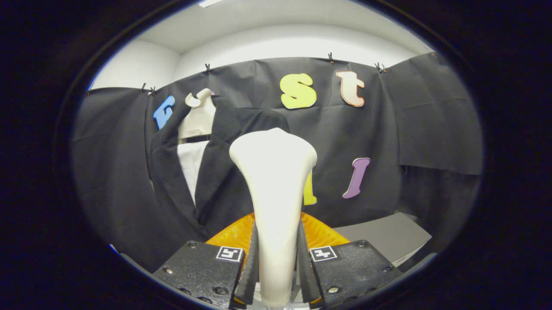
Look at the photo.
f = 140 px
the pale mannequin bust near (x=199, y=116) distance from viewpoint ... 27.6cm
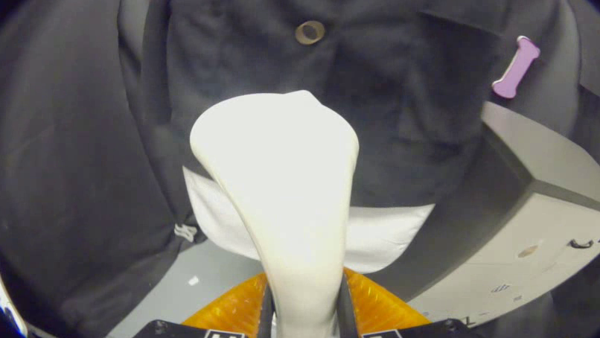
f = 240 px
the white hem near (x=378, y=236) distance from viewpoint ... 26.4cm
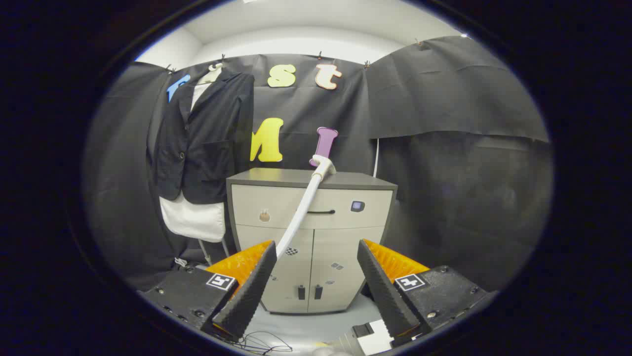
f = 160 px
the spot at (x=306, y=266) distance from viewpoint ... 52.2cm
